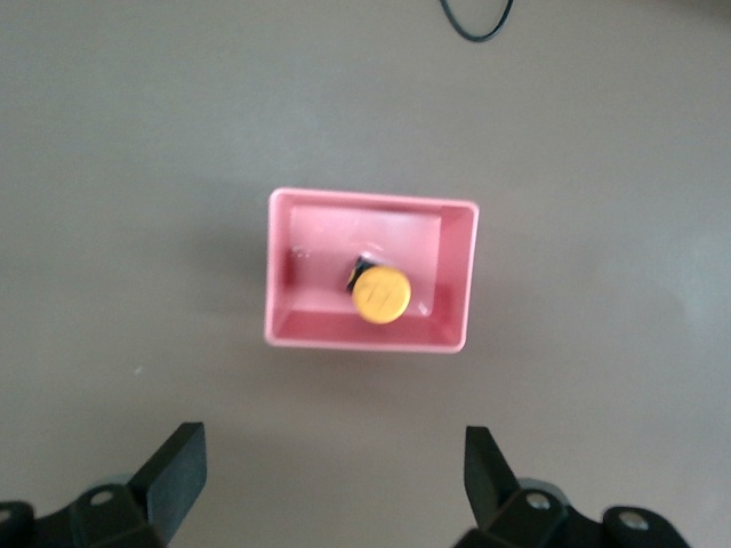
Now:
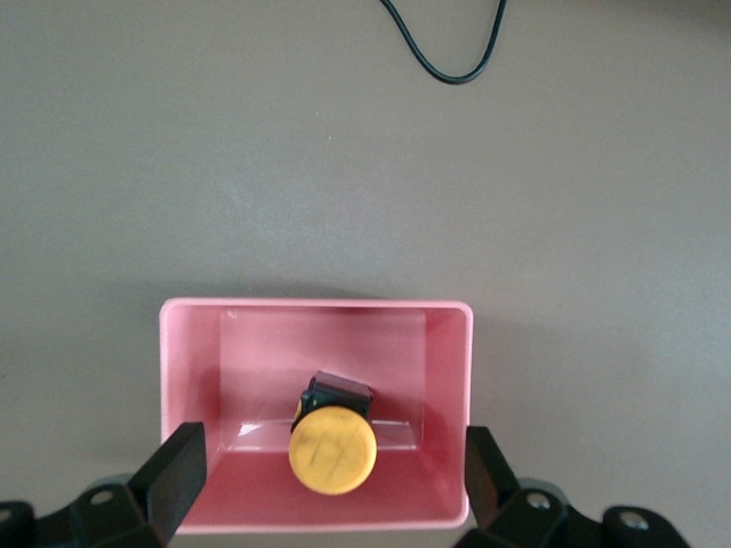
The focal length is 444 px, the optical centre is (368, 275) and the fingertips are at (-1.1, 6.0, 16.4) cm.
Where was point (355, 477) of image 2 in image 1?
[395, 311]
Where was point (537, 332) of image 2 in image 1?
[520, 237]
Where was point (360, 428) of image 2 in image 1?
[401, 279]
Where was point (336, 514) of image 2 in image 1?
[377, 341]
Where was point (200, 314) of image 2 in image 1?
[289, 203]
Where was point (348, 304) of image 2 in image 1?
[393, 199]
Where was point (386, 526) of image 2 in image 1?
[411, 348]
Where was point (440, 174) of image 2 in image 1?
[459, 112]
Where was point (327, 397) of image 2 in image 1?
[374, 264]
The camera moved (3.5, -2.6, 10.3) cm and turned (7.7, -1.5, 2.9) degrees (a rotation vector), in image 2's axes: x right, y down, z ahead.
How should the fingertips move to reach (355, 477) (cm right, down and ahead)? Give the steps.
In image 1: (395, 311)
Lens distortion: small
With the camera's turn undone = (395, 311) rotated by (-7.7, 1.5, -2.9) degrees = (411, 370)
Shift in y = 370 - 477 = -107 px
Pixels from centre = 370 - 275 = 95 px
Depth = (focal length * move down - pixels from centre * move ahead) / shift = (444 * (-2.6) - 95 * 10.3) / (-107) = (-1154.4 - 978.5) / (-107) = -2132.9 / (-107) = 19.9 cm
Right of the camera = (x - centre x) * depth / focal length = (355 - 368) * 19.9 / 444 = -0.6 cm
Down from the camera = (y - centre y) * depth / focal length = (477 - 275) * 19.9 / 444 = 9.1 cm
From the fingertips = (right, down, depth) - fingertips = (-0.6, 9.1, 19.9) - (-1.1, 6.0, 16.4) = (0.5, 3.1, 3.5) cm
Between the fingers? no
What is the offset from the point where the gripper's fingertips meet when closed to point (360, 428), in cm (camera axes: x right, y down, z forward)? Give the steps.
In image 1: (401, 279)
Lens distortion: small
With the camera's turn undone = (401, 279) rotated by (-7.7, 1.5, -2.9) degrees = (415, 337)
Shift in y = 337 - 428 = -91 px
Pixels from centre = 337 - 275 = 62 px
Depth = (focal length * move down - pixels from centre * move ahead) / shift = (444 * (-2.6) - 62 * 10.3) / (-91) = (-1154.4 - 638.6) / (-91) = -1793 / (-91) = 19.7 cm
Right of the camera = (x - centre x) * depth / focal length = (360 - 368) * 19.7 / 444 = -0.4 cm
Down from the camera = (y - centre y) * depth / focal length = (428 - 275) * 19.7 / 444 = 6.8 cm
From the fingertips = (right, down, depth) - fingertips = (-0.4, 6.8, 19.7) - (-1.1, 6.0, 16.4) = (0.7, 0.8, 3.3) cm
Between the fingers? no
